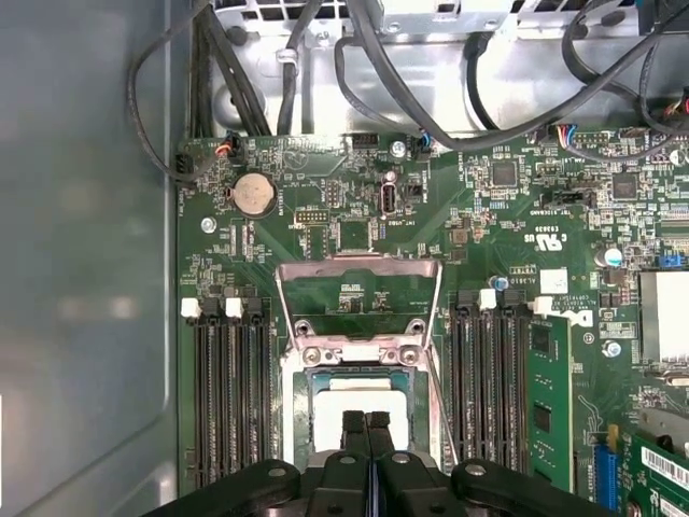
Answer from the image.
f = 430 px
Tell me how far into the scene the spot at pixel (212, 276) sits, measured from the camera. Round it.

approx. 21 centimeters

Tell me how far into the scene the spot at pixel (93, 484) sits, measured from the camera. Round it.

approx. 15 centimeters

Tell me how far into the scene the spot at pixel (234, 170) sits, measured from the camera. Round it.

approx. 21 centimeters

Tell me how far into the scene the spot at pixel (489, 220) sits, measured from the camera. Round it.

approx. 21 centimeters

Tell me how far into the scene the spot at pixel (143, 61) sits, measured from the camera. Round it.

approx. 19 centimeters

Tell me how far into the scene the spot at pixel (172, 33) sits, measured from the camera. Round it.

approx. 19 centimeters

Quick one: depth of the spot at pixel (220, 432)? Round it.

approx. 21 centimeters

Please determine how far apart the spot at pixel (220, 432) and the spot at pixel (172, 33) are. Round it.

approx. 19 centimeters

